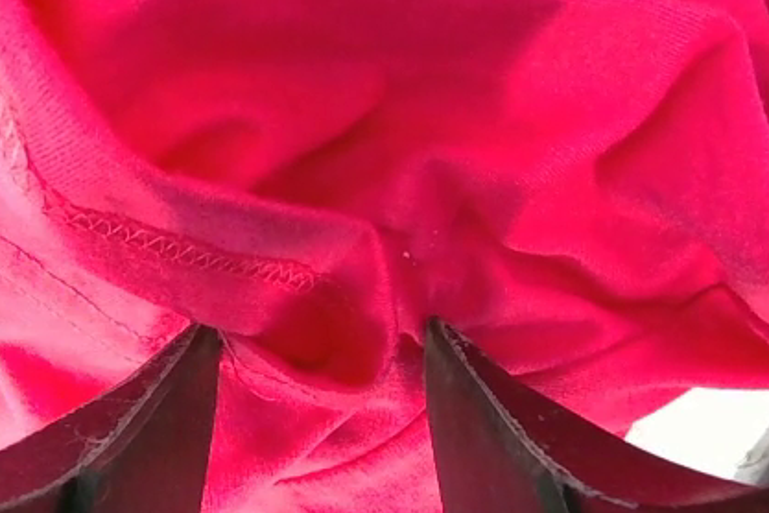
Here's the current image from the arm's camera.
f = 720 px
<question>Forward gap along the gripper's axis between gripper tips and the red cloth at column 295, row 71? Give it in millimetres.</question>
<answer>17 millimetres</answer>
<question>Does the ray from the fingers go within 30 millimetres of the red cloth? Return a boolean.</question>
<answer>False</answer>
